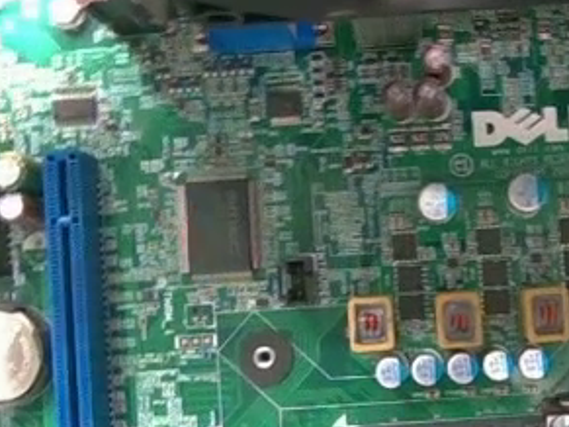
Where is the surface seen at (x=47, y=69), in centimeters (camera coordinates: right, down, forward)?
(-5.1, -3.1, 18.1)

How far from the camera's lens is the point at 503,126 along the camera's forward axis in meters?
0.163

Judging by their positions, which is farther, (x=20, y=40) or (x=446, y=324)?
(x=20, y=40)

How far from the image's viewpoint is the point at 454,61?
16.6 cm

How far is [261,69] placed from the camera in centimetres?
17.3

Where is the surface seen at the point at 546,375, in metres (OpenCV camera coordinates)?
(0.056, 0.034, 0.158)

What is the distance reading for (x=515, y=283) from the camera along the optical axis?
160 mm

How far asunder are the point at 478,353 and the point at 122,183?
3.36 inches

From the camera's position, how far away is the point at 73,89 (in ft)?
0.589

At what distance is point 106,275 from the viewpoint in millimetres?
175

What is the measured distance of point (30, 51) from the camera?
0.182 m

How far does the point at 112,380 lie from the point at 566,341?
98 millimetres

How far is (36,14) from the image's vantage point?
182 millimetres

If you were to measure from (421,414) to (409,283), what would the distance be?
0.028 m

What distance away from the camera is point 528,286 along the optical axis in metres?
0.160

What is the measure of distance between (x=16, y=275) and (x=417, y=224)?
8.8cm

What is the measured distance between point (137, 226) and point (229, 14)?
71 mm

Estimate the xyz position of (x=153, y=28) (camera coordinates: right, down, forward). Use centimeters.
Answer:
(-2.8, -4.0, 17.5)
